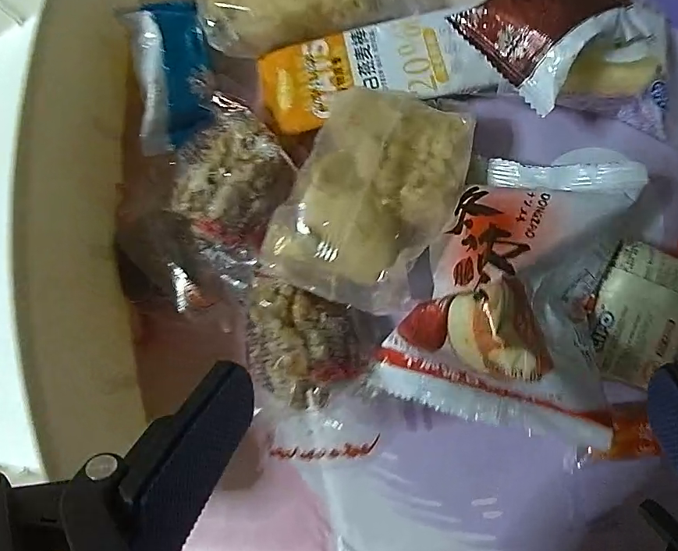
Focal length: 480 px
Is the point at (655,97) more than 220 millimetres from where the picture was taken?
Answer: no
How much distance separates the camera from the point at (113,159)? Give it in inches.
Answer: About 8.6 inches.
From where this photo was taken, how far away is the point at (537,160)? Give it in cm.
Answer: Close to 19.7 centimetres.
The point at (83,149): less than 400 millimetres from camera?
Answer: yes
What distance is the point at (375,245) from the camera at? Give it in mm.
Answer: The depth is 170 millimetres.
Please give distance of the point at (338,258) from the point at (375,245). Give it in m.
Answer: 0.014 metres
